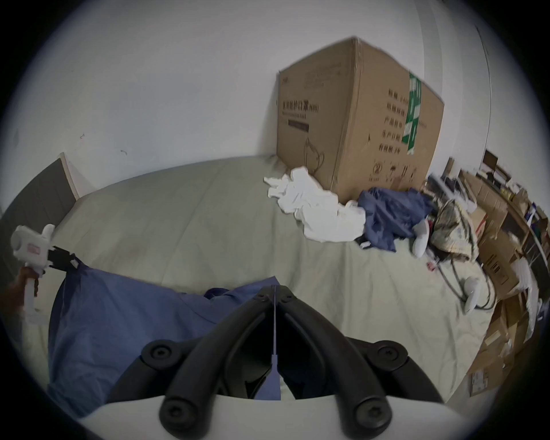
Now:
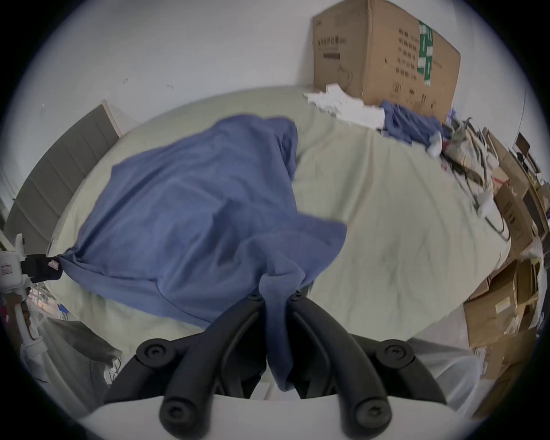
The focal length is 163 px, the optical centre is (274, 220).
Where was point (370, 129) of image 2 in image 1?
[347, 244]
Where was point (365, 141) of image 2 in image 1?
[342, 281]
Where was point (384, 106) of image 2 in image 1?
[365, 206]
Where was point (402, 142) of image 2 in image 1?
[386, 253]
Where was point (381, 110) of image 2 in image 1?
[362, 213]
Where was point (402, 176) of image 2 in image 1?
[385, 331]
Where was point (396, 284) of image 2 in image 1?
out of view
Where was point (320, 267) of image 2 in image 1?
out of view
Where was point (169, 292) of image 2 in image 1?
out of view
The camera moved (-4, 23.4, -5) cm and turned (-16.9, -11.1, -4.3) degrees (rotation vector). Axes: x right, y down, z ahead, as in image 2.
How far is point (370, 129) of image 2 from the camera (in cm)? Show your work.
Same point in image 1: (347, 244)
Lens distortion: too large to triangulate
Estimated depth: about 36.6 cm
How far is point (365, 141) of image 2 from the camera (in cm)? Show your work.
Same point in image 1: (342, 281)
Lens distortion: too large to triangulate
Estimated depth: about 32.2 cm
